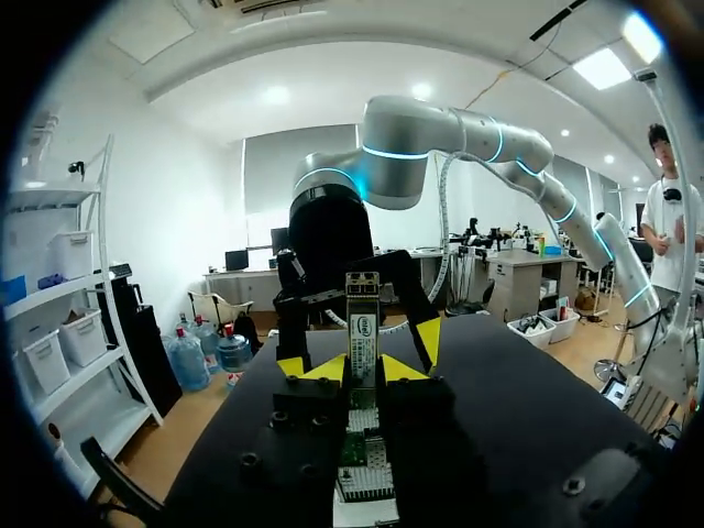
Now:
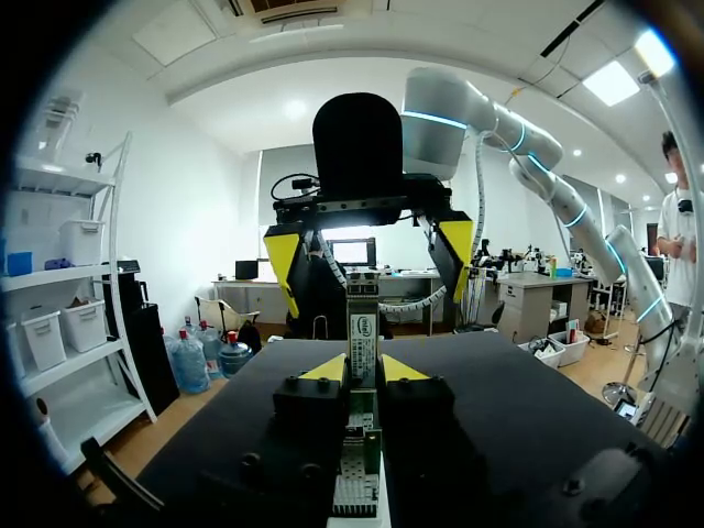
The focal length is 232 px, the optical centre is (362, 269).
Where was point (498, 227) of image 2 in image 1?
[487, 205]
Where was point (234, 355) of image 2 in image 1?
[232, 349]
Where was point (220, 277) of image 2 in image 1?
[211, 270]
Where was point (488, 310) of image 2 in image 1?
[479, 289]
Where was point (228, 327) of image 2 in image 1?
[223, 320]
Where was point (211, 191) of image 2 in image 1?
[196, 184]
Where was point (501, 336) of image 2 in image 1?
[492, 317]
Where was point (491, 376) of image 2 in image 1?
[484, 360]
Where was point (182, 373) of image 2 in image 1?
[182, 371]
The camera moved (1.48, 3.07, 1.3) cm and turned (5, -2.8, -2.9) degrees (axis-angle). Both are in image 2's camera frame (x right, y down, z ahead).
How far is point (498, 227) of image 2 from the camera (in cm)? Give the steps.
Same point in image 1: (487, 205)
Lens distortion: too large to triangulate
Depth by eye ≈ 281.1 cm
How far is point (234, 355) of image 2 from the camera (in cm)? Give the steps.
Same point in image 1: (232, 349)
Lens distortion: too large to triangulate
Depth by eye ≈ 130.7 cm
